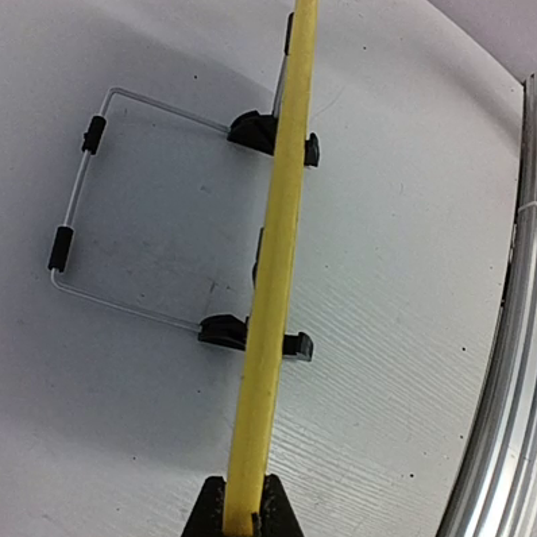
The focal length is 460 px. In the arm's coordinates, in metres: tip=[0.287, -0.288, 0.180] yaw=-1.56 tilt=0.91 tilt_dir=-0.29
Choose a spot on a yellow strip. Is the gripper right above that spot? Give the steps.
Yellow strip: at (252, 428)
Spot straight below the gripper: (141, 460)
Error right in the image ≈ -0.010 m (measured in the arm's xy plane; from this camera angle, the point appears right of the landing spot)
Error up in the image ≈ 0.013 m
Image right, in the arm's axes = (cos(yaw), sin(yaw)) = (cos(-1.56), sin(-1.56)) = (0.011, -1.000)
Image up, in the arm's axes = (-sin(yaw), cos(yaw)) = (1.000, 0.011)
Move = error right × image right + error up × image up = -0.010 × (0.011, -1.000) + 0.013 × (1.000, 0.011) = (0.013, 0.010) m
Goal = tip + move = (0.287, -0.288) + (0.013, 0.010) = (0.300, -0.278) m
Distance to move = √(0.013² + 0.010²) = 0.016 m
Lined up (within 0.02 m)? 0.016 < 0.02, so yes
